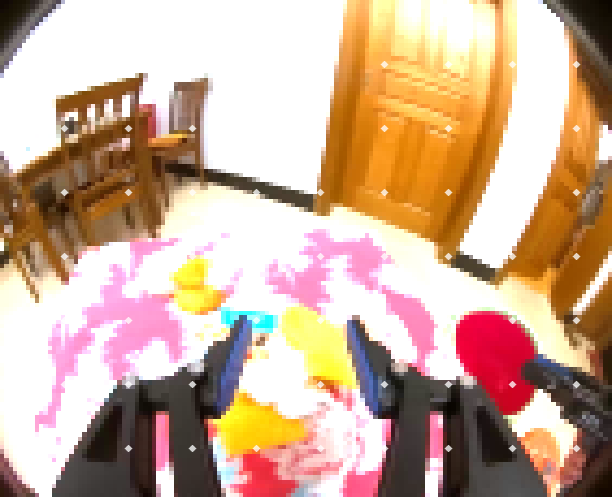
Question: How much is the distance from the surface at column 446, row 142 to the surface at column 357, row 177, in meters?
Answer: 0.66m

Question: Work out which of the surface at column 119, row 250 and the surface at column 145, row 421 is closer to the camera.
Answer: the surface at column 145, row 421

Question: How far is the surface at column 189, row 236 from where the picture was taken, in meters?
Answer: 1.29m

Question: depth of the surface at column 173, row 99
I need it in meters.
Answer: 1.35m

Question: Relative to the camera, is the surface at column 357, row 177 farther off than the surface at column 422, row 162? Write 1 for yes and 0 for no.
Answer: 1

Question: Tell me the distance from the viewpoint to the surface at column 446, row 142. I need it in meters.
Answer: 1.10m

